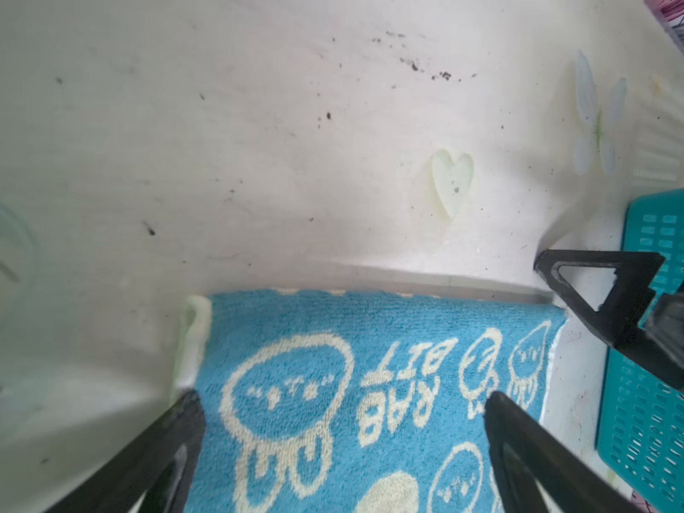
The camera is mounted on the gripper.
How much farther than the point at x=20, y=251 is the point at x=612, y=157 from the camera?
Answer:
Approximately 18.5 centimetres
What's the camera depth reading for the point at x=485, y=273?
Answer:
Approximately 17.8 centimetres
Is the camera more than 3 centimetres away from the point at x=22, y=207? Answer yes or no.
Answer:
Yes
